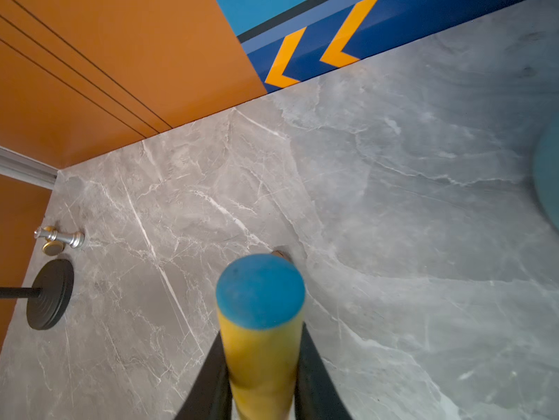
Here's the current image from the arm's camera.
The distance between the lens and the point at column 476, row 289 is 7.8 inches.
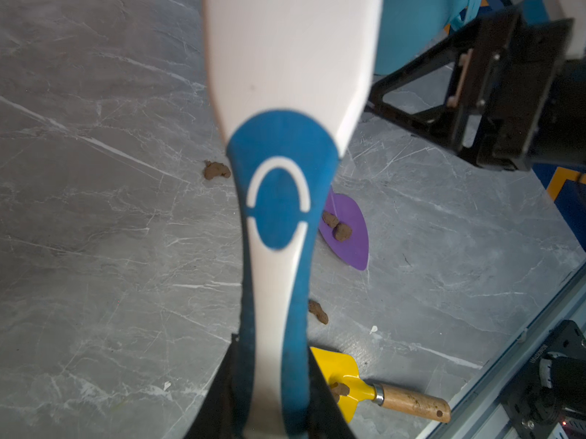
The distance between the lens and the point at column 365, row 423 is 11.8 inches.
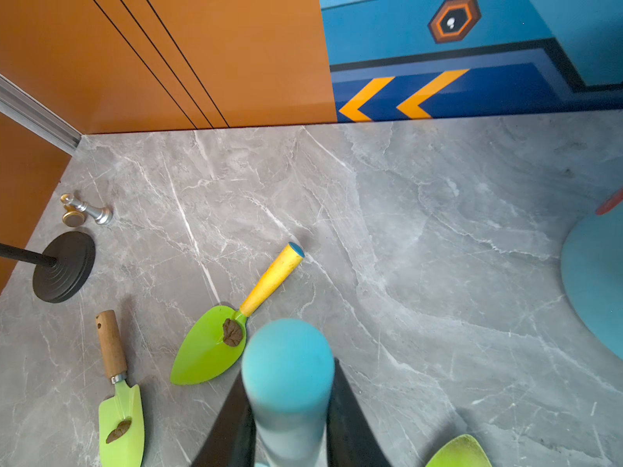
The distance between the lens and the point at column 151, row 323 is 13.9 inches.
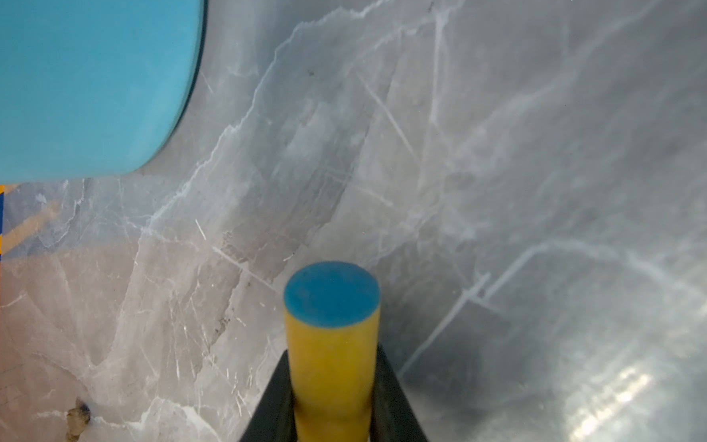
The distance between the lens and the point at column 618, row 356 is 2.9 inches.
